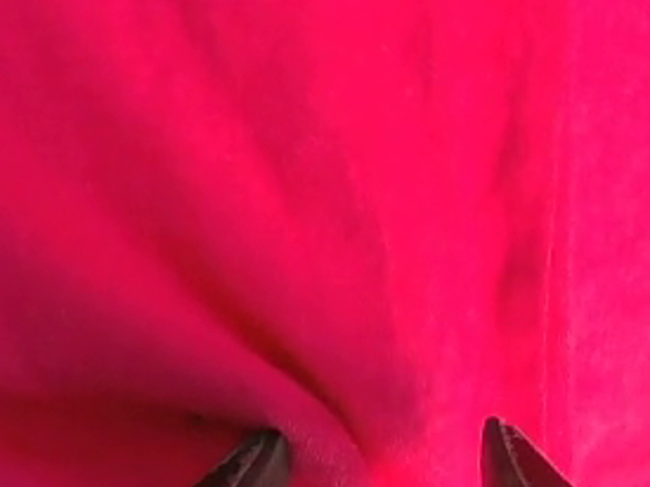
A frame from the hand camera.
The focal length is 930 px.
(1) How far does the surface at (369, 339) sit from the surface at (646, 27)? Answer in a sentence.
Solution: The distance from the surface at (646, 27) to the surface at (369, 339) is 0.073 m.
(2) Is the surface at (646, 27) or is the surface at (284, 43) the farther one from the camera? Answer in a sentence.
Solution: For the surface at (646, 27) versus the surface at (284, 43), the deeper object is the surface at (646, 27).
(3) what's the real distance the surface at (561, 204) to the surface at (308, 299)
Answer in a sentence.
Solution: The real-world distance between the surface at (561, 204) and the surface at (308, 299) is approximately 0.050 m.
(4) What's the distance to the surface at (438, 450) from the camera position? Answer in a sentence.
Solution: The depth at the surface at (438, 450) is 0.159 m.
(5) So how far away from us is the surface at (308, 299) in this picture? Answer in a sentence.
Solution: Measured from the camera, the surface at (308, 299) is 0.141 m away.
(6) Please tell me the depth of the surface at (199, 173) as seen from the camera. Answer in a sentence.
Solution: Along the camera's viewing axis, the surface at (199, 173) is 0.129 m out.
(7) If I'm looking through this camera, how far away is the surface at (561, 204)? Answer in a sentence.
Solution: The depth of the surface at (561, 204) is 0.161 m.
